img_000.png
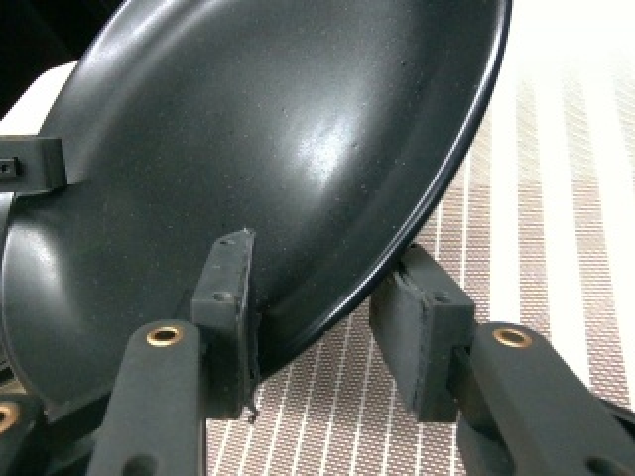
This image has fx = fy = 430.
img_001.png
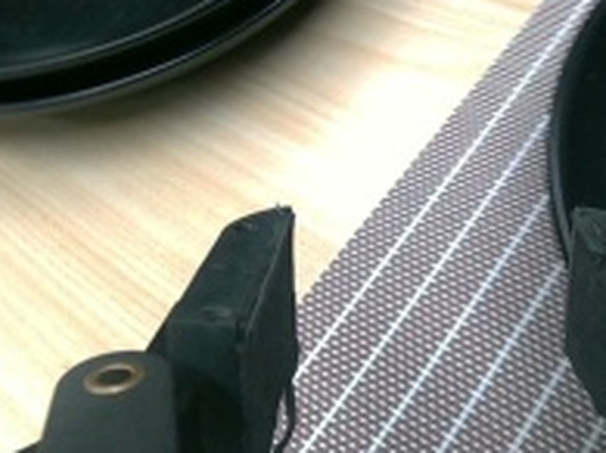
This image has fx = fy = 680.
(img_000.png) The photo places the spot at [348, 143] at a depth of 12cm.
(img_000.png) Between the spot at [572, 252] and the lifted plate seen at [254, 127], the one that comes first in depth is the lifted plate seen at [254, 127].
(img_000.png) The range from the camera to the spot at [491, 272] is 21cm.
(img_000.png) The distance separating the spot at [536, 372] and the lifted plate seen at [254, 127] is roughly 13cm.
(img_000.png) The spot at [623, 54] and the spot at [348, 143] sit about 23cm from each other.
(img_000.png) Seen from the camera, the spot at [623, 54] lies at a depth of 26cm.
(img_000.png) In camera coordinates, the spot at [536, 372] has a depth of 6cm.
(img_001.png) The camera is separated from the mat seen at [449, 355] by 16cm.
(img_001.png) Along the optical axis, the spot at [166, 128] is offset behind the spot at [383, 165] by 3cm.
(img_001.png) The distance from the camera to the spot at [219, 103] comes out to 22cm.
